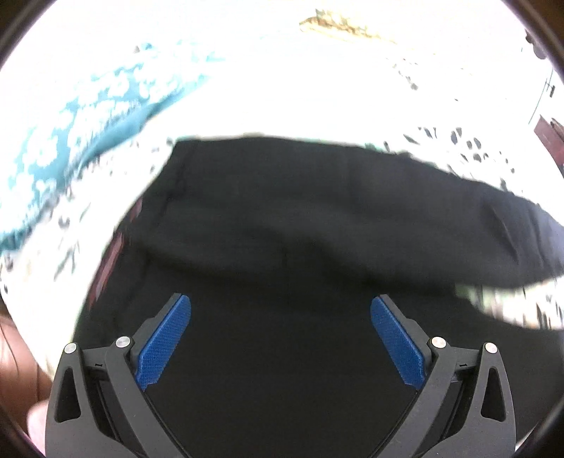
> How far back from the lens is the spot at x=356, y=155? Tell me briefly.
It's roughly 24.2 cm from the lens.
> Determine the distance from the spot at x=177, y=263 to the spot at x=306, y=123. Tell me briefly.
approx 26.0 cm
> How far from the spot at x=92, y=250 is the spot at x=246, y=319? Tell me briefly.
21.7 cm or so.
> Tell me which of the spot at x=177, y=263 and the spot at x=92, y=250 is more distant from the lens. Tell me briefly.
That's the spot at x=92, y=250.
> Depth-wise, which is further back, the spot at x=296, y=216 or the spot at x=306, y=123? Tell me briefly.
The more distant is the spot at x=306, y=123.
> Can you tell how far the spot at x=246, y=319 is from the camera? Tell me briefly.
14.2 cm, roughly.
